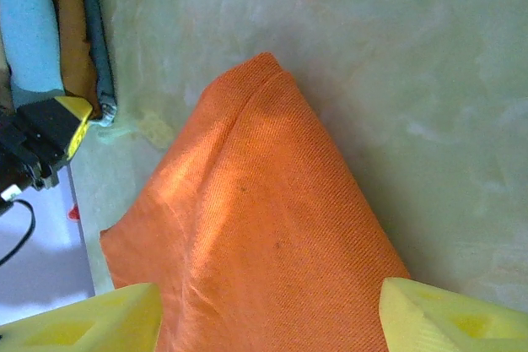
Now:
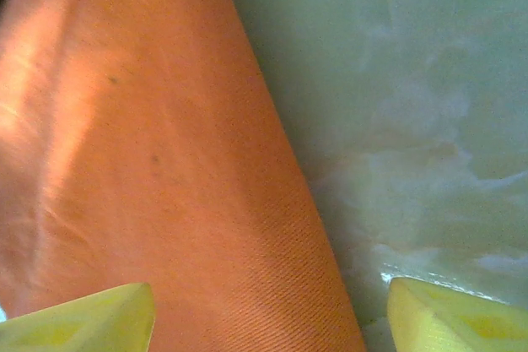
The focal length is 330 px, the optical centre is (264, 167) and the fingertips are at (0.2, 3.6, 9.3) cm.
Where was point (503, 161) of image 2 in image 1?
out of view
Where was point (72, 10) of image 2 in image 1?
[218, 148]
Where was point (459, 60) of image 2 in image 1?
out of view
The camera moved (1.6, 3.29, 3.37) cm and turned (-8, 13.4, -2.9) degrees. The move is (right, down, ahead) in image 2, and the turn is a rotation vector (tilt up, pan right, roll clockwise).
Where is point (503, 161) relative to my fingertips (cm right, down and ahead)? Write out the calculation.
Match in image 1: out of view, so can't triangulate
Depth ≈ 8.7 cm
Right of the camera = (x − centre x) × depth / focal length = (503 − 264) × 8.7 / 330 = 6.3 cm
Down from the camera = (y − centre y) × depth / focal length = (161 − 167) × 8.7 / 330 = -0.2 cm
From the fingertips = (right, down, depth) − fingertips = (6.3, -0.2, 8.7) − (0.2, 3.6, 9.3) = (6.1, -3.8, -0.6) cm
Between the fingers? no
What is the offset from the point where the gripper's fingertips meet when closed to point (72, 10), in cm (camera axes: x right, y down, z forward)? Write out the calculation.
Match in image 1: (218, 148)
Lens distortion: small
With the camera's turn undone = (218, 148) rotated by (8, -13.4, 2.9) degrees = (136, 94)
Shift in y = 94 − 10 = 84 px
Pixels from centre = 94 − 167 = -73 px
Depth = (focal length × move down − pixels from centre × move ahead) / shift = (330 × 3.29 − (-73) × 3.37) / 84 = (1085.7 − (-246.01)) / 84 = 1331.71 / 84 = 15.9 cm
Right of the camera = (x − centre x) × depth / focal length = (72 − 264) × 15.9 / 330 = -9.3 cm
Down from the camera = (y − centre y) × depth / focal length = (10 − 167) × 15.9 / 330 = -7.6 cm
From the fingertips = (right, down, depth) − fingertips = (-9.3, -7.6, 15.9) − (0.2, 3.6, 9.3) = (-9.5, -11.2, 6.6) cm
Between the fingers? no
